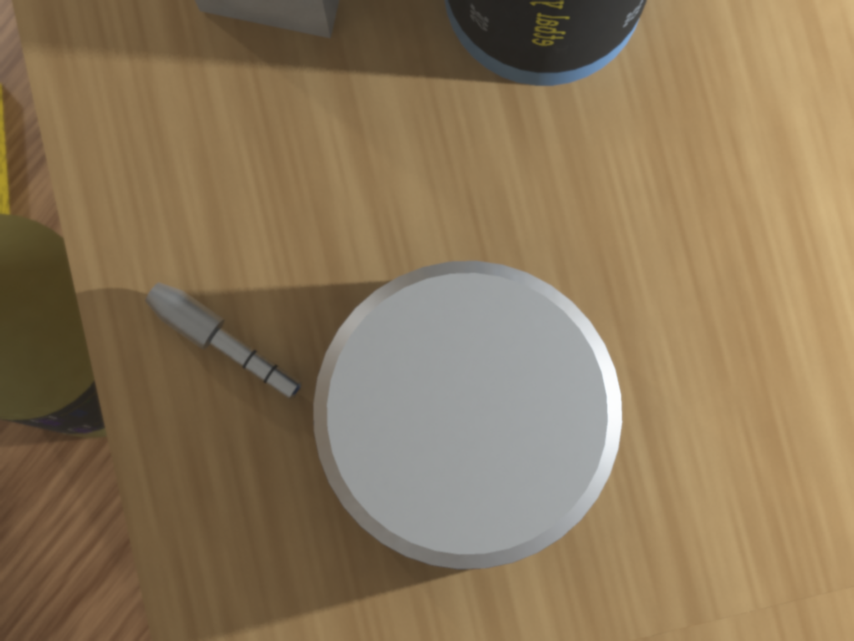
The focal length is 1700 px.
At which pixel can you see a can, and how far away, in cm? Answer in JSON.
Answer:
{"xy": [467, 415], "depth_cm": 46.5}

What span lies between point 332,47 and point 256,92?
1.05 inches

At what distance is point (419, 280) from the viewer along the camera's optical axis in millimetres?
469

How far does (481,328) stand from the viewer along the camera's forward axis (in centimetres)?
46.7

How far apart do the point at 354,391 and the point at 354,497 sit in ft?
0.095

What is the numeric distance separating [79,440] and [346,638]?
35.8cm

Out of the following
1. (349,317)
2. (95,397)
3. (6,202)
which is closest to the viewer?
(349,317)

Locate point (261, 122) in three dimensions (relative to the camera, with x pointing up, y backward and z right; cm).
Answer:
(5.9, -51.0, -5.0)

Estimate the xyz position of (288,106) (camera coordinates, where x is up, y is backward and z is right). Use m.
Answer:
(0.064, -0.511, -0.042)

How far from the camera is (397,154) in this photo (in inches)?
20.03

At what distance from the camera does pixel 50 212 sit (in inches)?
32.74

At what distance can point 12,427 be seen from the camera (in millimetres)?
819

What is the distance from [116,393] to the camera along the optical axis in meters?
0.501

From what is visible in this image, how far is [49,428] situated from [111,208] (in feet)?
0.814

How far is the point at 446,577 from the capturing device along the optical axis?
0.494 meters

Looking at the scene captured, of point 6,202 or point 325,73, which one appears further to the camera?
point 6,202

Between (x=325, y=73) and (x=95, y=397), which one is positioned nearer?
(x=325, y=73)

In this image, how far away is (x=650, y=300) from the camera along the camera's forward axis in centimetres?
50.3
